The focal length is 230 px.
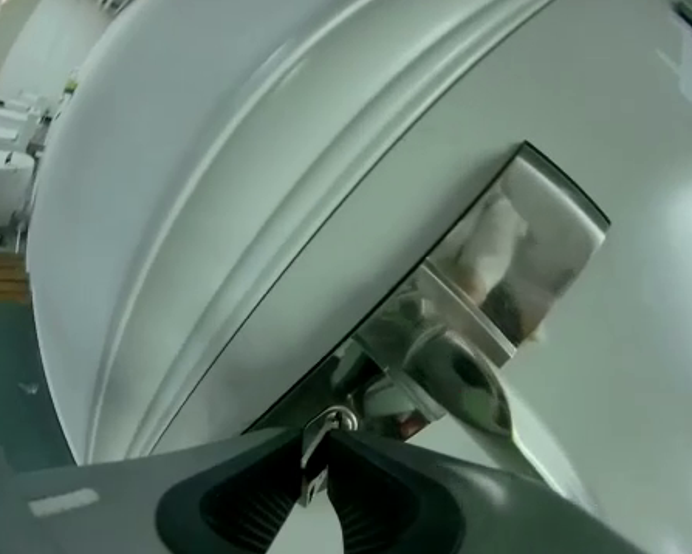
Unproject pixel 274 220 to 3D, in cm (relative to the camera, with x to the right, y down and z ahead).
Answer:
(-4.5, -3.7, 14.7)

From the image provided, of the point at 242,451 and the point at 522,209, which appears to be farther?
the point at 522,209

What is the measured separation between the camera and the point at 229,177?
5.94 inches

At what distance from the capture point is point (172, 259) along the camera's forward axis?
0.530 ft

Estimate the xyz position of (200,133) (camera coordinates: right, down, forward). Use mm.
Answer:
(-136, -147, 191)

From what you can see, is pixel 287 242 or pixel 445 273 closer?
pixel 445 273

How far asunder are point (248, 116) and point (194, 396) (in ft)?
0.74

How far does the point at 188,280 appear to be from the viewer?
15.8 cm

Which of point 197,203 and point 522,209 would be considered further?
point 197,203

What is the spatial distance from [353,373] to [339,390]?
0.046ft

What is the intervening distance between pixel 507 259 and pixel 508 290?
0.01 m

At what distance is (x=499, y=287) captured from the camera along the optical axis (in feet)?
0.34

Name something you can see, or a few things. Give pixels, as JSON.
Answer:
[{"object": "key", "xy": [311, 468]}]

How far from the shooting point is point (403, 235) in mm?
129

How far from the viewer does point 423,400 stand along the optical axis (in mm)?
101

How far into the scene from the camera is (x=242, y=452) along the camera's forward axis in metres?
0.06

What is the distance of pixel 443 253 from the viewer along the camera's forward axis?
115 mm

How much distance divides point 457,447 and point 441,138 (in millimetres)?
179
